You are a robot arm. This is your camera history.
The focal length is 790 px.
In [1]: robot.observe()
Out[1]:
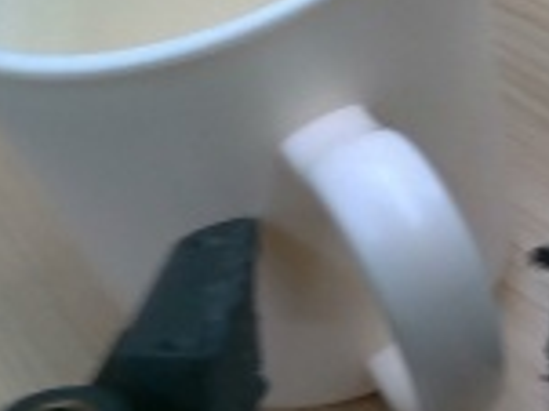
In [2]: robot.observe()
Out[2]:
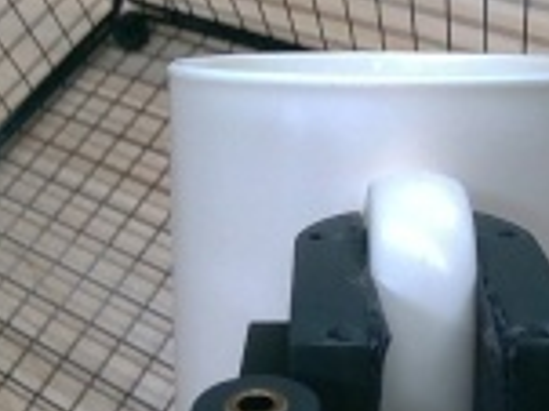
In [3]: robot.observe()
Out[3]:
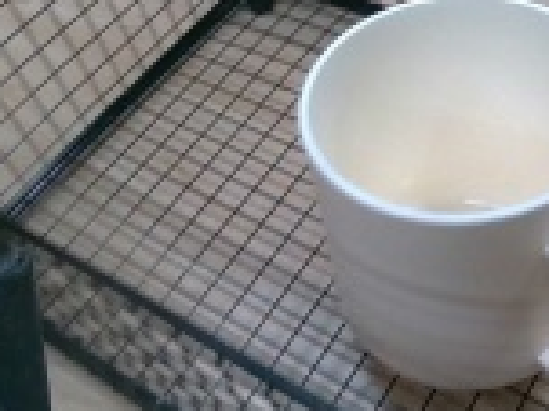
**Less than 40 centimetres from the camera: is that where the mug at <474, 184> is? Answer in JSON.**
{"answer": true}

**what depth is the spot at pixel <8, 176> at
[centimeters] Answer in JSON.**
{"answer_cm": 35.9}

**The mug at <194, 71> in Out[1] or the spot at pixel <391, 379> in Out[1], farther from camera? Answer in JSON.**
{"answer": "spot at pixel <391, 379> in Out[1]"}

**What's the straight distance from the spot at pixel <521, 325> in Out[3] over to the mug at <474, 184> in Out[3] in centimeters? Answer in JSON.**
{"answer_cm": 7.0}

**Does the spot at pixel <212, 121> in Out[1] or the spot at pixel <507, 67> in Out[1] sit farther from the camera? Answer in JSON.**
{"answer": "spot at pixel <507, 67> in Out[1]"}

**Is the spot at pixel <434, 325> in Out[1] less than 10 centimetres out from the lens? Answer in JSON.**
{"answer": true}

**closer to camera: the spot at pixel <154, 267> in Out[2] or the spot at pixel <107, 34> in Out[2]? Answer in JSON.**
{"answer": "spot at pixel <154, 267> in Out[2]"}

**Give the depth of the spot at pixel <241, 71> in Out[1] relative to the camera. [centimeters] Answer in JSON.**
{"answer_cm": 8.5}

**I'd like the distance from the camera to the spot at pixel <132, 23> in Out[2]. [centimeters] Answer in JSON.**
{"answer_cm": 33.3}

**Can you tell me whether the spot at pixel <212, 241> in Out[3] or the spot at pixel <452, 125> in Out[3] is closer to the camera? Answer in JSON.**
{"answer": "spot at pixel <452, 125> in Out[3]"}

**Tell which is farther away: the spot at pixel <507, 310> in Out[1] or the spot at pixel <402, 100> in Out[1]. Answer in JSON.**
{"answer": "spot at pixel <507, 310> in Out[1]"}

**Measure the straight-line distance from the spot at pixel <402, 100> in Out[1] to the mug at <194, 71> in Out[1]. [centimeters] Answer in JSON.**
{"answer_cm": 2.6}

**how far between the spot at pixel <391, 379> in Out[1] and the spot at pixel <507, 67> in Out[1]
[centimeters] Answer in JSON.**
{"answer_cm": 10.0}

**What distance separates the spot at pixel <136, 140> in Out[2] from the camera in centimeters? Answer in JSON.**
{"answer_cm": 29.7}

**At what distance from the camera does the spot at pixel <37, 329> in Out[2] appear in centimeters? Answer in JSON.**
{"answer_cm": 25.6}

